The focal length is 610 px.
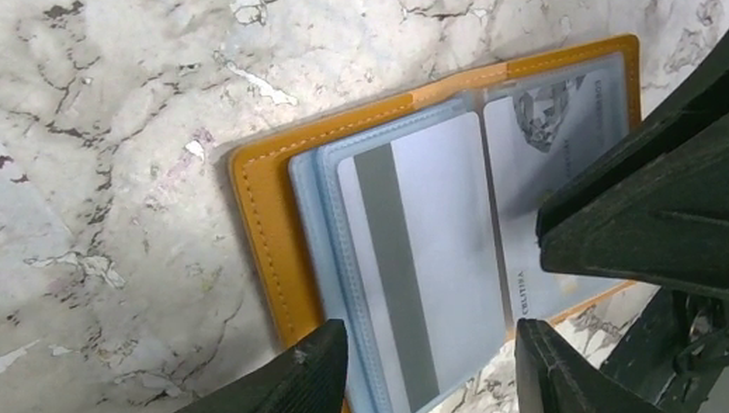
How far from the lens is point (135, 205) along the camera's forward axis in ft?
0.467

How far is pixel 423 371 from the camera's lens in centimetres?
18.8

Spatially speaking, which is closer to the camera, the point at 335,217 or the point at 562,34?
the point at 335,217

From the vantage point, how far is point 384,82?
0.179 metres

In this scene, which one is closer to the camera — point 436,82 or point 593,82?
point 436,82

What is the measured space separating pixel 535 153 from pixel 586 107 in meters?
0.027

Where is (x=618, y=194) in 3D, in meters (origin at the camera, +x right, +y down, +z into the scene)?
(0.072, -0.004, 0.164)

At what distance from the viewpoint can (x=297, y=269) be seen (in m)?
0.163

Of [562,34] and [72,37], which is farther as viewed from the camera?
[562,34]

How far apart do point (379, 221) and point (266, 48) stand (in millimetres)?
52

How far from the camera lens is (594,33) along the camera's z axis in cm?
24.0

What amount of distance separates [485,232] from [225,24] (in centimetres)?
10.0

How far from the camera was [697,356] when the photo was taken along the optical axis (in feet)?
1.139

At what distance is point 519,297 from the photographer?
0.216 m

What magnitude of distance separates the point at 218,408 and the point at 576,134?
165 millimetres

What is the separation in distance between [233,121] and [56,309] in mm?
56

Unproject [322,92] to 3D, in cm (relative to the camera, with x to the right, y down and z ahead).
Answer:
(-1.0, -3.0, 16.7)

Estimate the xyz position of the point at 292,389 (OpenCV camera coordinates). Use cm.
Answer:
(-1.1, 3.0, 9.9)

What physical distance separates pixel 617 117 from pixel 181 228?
16.0 cm

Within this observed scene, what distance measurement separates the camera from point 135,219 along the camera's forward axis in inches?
5.61

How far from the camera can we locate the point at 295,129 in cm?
16.1

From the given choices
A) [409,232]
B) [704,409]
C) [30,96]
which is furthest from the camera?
[704,409]

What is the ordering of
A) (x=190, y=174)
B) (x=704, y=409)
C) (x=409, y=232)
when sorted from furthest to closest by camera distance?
(x=704, y=409) > (x=409, y=232) > (x=190, y=174)
